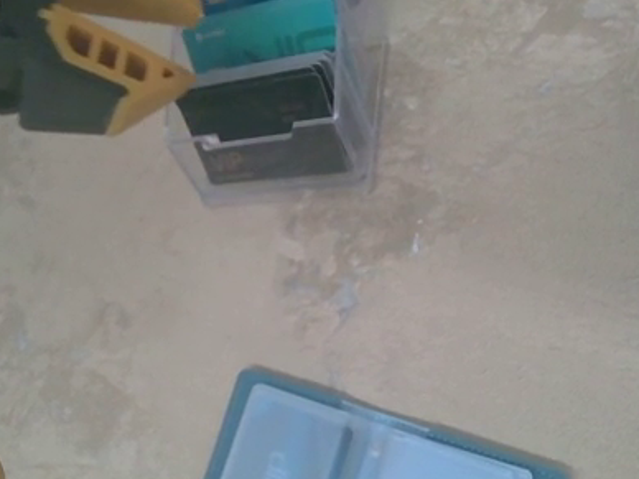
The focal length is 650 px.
The distance from the camera to the surface at column 284, row 55 is 333 mm.
The distance from the camera to the surface at column 536, row 404 is 264 mm.
The distance from the camera to the table at column 625, row 188 is 280 mm.
The distance from the camera to the surface at column 254, row 399 is 315 mm.
The distance from the camera to the surface at column 157, row 81 is 257 mm.
The distance from the camera to the surface at column 104, row 176 is 430 mm.
From the surface at column 104, row 176 to the table at column 625, row 188 it is 314 mm.
